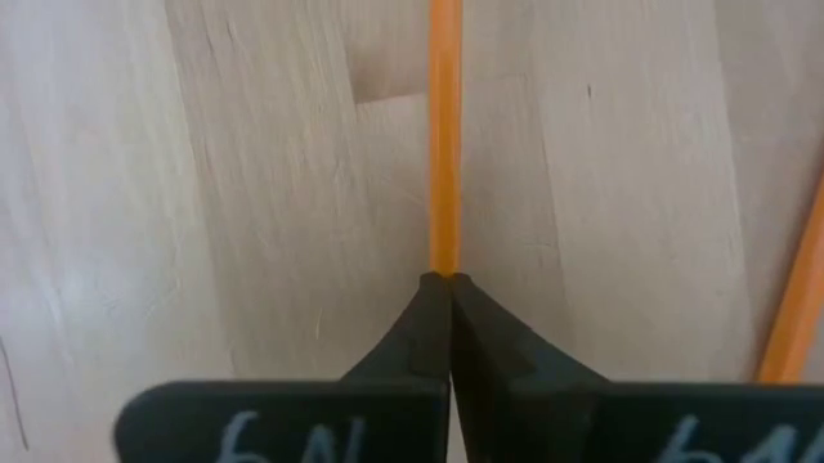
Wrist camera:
To center the gripper on the orange pencil seen at (793, 328), go left or right?
Right.
